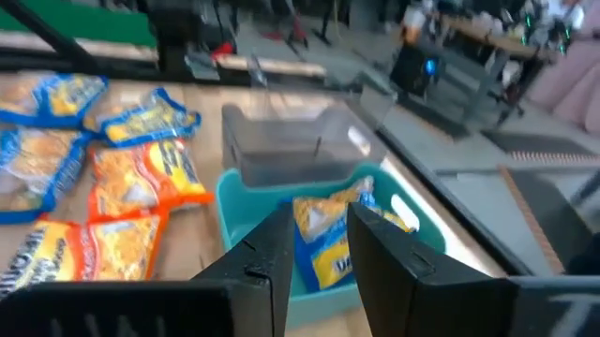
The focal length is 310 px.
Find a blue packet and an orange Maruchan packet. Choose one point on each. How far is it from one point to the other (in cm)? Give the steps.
Blue packet: pixel (159, 120), depth ~ 42.3 cm
Orange Maruchan packet: pixel (146, 178), depth ~ 32.2 cm
Gap across the image ~ 8.3 cm
Depth gap = 42.3 - 32.2 = 10.1 cm
Straight-line distance = sqrt(gap across the image**2 + depth gap**2) = sqrt(8.3**2 + 10.1**2) = 13.1 cm
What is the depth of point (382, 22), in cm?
495.8
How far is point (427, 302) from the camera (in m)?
0.056
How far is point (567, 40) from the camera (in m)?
2.758
